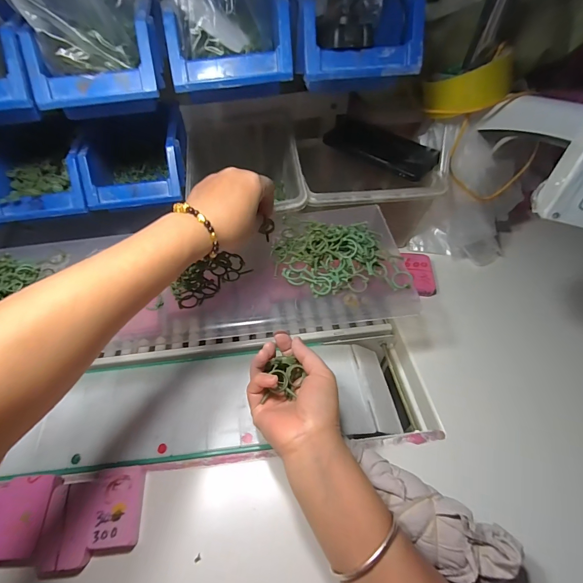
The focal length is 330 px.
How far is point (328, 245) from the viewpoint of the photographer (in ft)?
1.28

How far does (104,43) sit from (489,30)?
17.14 inches

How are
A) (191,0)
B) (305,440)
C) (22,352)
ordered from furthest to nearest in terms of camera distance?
(191,0), (305,440), (22,352)

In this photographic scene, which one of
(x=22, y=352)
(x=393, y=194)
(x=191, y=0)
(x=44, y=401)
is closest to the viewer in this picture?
(x=22, y=352)

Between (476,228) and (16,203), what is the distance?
0.64 meters

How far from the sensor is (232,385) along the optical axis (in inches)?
15.80

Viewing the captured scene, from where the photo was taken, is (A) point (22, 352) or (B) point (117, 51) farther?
(B) point (117, 51)

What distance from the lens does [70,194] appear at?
0.41 meters

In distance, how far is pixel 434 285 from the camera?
0.51m

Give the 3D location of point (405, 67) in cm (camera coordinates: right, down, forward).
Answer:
(11.6, -23.2, 36.8)

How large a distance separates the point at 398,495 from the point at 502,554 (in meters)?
0.08

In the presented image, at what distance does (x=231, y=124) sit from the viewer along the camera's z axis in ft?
1.77

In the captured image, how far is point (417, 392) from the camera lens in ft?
1.43

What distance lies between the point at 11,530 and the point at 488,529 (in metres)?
0.44

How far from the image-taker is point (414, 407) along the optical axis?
1.460 feet

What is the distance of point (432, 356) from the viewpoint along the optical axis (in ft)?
1.47

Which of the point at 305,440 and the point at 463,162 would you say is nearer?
the point at 305,440

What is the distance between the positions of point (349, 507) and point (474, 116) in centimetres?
48.2

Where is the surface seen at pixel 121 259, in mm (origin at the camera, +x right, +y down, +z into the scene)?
(-124, -23, 232)

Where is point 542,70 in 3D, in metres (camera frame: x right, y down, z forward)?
(0.387, -0.345, 0.576)

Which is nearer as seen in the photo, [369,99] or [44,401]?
[44,401]

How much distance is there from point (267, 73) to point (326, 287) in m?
0.23

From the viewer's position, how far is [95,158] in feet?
1.37
